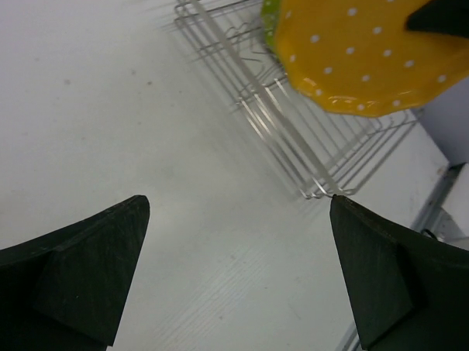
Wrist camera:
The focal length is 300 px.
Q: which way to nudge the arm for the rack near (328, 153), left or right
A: right
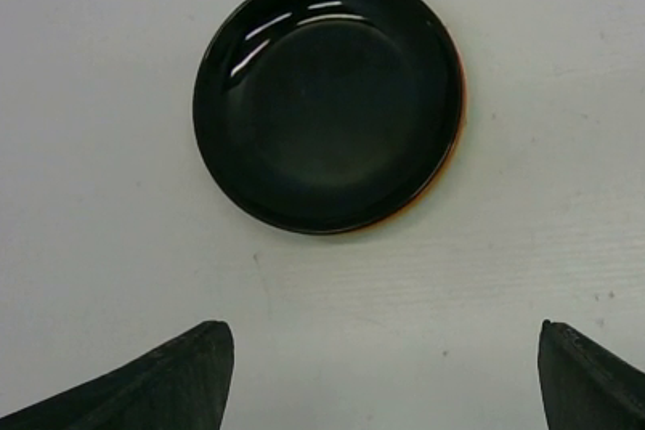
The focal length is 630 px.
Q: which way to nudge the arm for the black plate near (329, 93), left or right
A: left
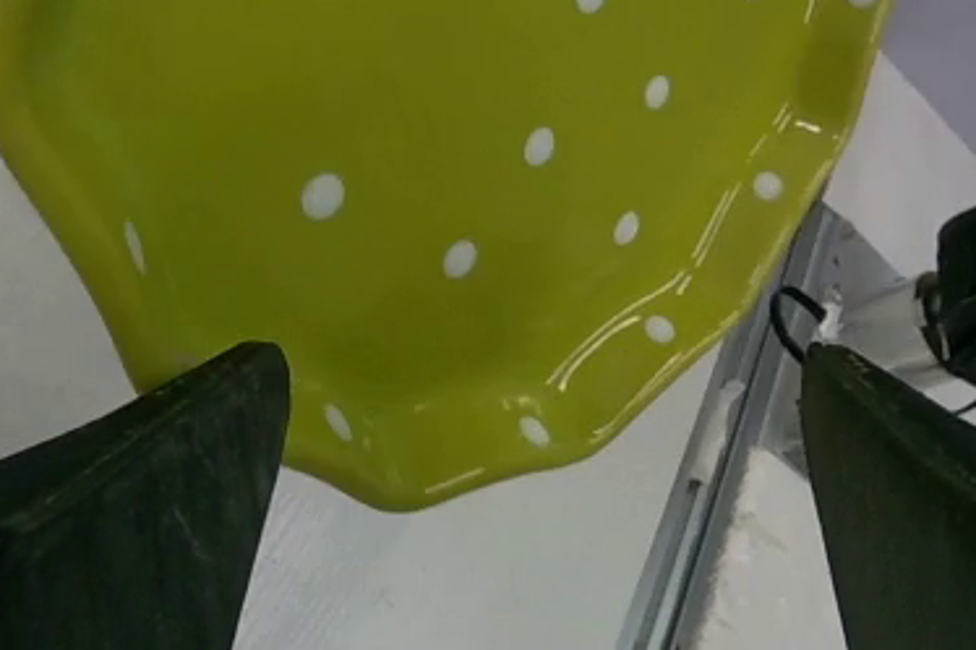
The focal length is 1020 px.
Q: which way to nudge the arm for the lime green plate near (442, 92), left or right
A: left
